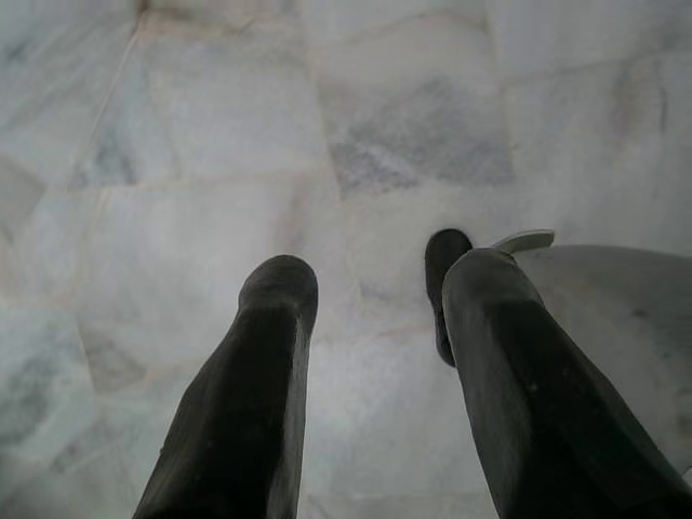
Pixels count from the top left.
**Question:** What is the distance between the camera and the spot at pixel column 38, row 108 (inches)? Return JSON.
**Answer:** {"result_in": 25}

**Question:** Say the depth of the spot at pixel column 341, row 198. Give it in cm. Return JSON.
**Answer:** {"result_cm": 61}

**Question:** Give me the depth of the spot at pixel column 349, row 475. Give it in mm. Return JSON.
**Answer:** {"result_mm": 649}

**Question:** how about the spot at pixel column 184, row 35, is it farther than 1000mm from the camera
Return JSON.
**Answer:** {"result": false}

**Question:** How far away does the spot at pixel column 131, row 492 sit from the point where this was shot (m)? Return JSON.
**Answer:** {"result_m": 0.69}

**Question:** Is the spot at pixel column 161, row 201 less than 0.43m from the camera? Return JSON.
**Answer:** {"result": false}

